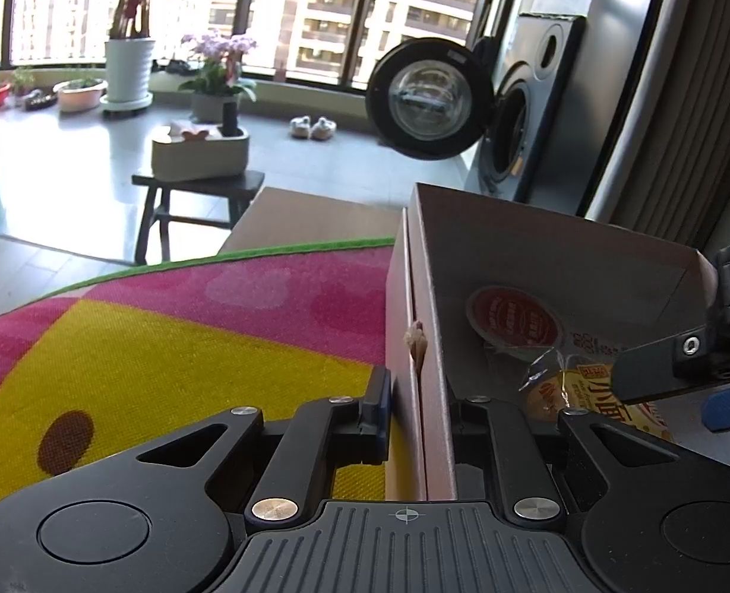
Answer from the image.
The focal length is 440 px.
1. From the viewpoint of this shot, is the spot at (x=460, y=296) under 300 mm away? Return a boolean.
true
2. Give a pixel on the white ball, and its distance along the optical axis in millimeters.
I don't see a white ball.
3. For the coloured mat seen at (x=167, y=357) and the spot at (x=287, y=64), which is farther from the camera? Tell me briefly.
The spot at (x=287, y=64).
